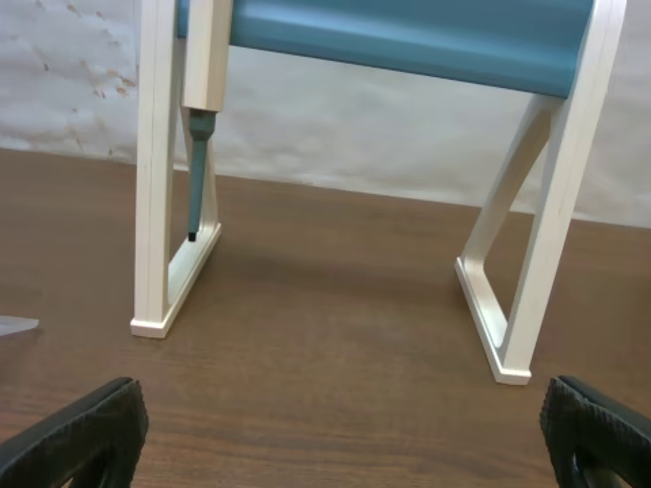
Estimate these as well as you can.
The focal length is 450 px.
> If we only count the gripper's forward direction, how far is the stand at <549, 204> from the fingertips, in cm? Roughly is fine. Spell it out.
twenty-two centimetres
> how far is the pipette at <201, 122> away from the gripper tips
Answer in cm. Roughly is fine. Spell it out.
twenty-one centimetres
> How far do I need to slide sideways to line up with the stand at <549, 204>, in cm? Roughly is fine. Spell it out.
right: fourteen centimetres
